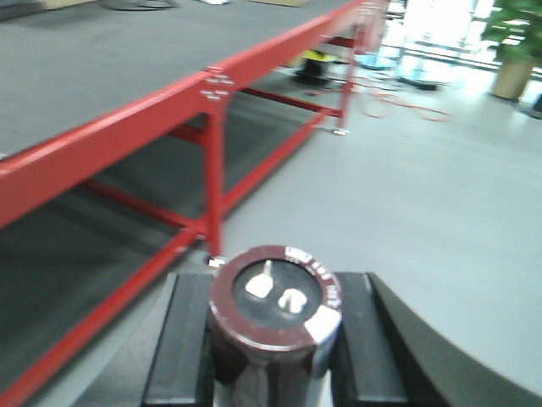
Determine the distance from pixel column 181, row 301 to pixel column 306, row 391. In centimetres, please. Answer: about 4 centimetres
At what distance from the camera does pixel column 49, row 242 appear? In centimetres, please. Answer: about 163 centimetres
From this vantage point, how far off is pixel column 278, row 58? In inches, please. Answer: about 60 inches
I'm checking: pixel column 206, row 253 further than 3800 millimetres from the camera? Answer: no
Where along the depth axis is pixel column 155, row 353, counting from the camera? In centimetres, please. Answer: about 9 centimetres
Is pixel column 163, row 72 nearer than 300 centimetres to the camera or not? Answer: yes
